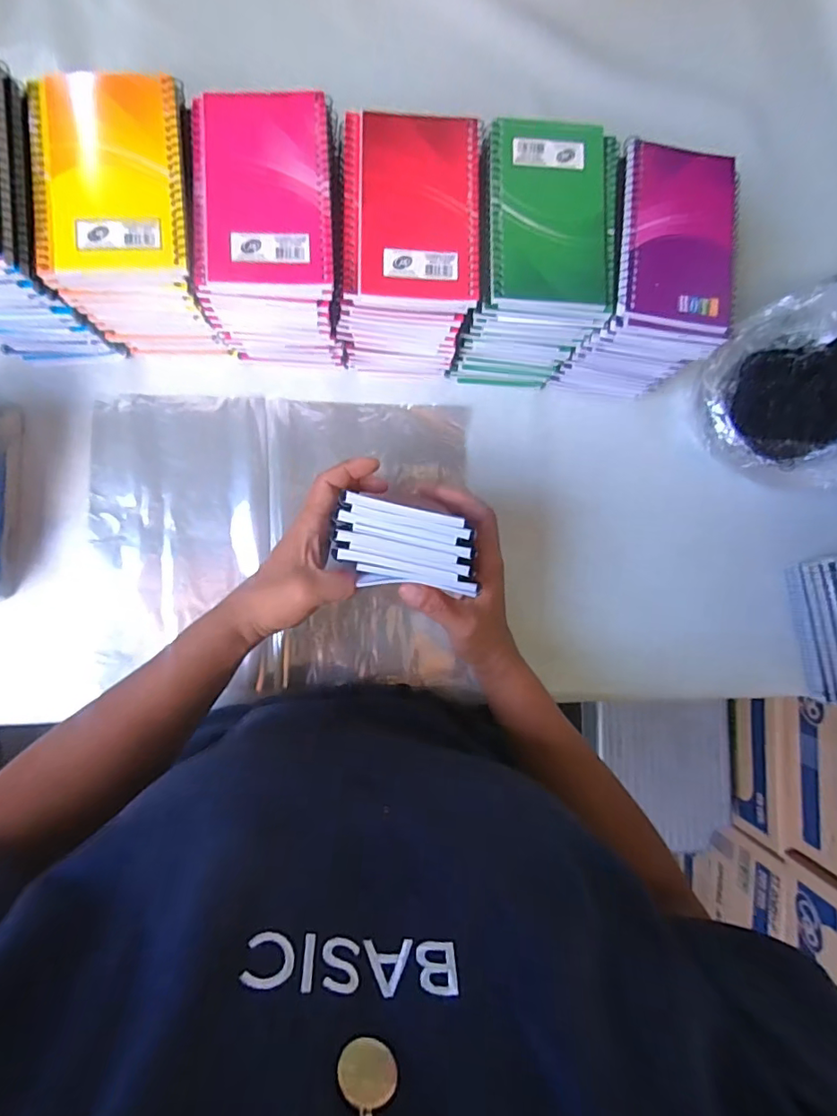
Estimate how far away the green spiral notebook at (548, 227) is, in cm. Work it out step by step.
Endpoints: (548, 121), (548, 306)
Physical span ≈ 12.8 cm
Span in pixels = 306 - 121 = 185 px
Focal length ≈ 520 px
Distance from the camera = focal length * physical span / span in pixels = 520 * 12.8 / 185 = 36.0 cm
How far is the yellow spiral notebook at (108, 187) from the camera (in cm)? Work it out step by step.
Endpoints: (108, 73), (108, 272)
Physical span ≈ 12.9 cm
Span in pixels = 272 - 73 = 199 px
Distance from the camera = focal length * physical span / span in pixels = 520 * 12.9 / 199 = 33.7 cm
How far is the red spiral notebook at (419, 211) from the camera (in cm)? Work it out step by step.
Endpoints: (413, 115), (413, 304)
Physical span ≈ 13.0 cm
Span in pixels = 304 - 115 = 189 px
Distance from the camera = focal length * physical span / span in pixels = 520 * 13.0 / 189 = 35.8 cm
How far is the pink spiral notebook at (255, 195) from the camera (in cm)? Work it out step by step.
Endpoints: (263, 92), (263, 292)
Physical span ≈ 13.2 cm
Span in pixels = 292 - 92 = 200 px
Distance from the camera = focal length * physical span / span in pixels = 520 * 13.2 / 200 = 34.3 cm
